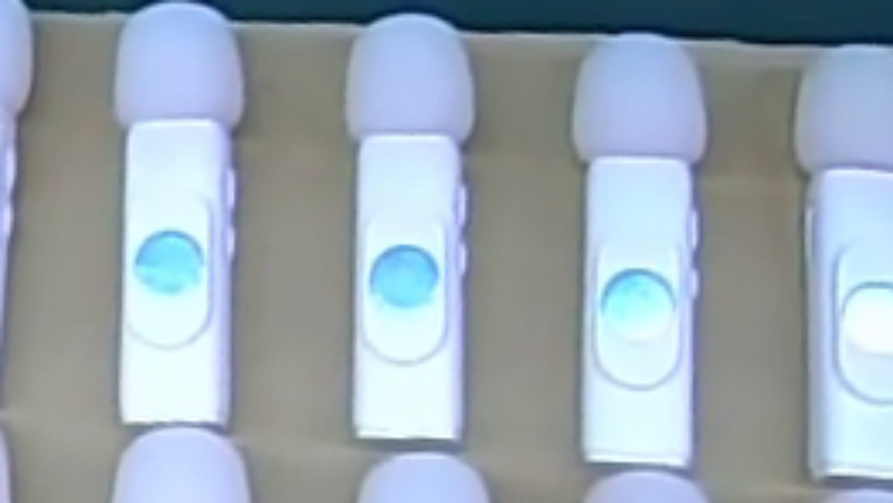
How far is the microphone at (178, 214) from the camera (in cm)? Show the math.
Edges: (178, 2), (178, 426)
Real size across the view ≈ 6.4 cm
Size in the image = 426 - 2 = 424 px
Focal length ≈ 1920 px
Distance from the camera = focal length · real size / size in the image = 1920 · 6.4 / 424 = 29.0 cm
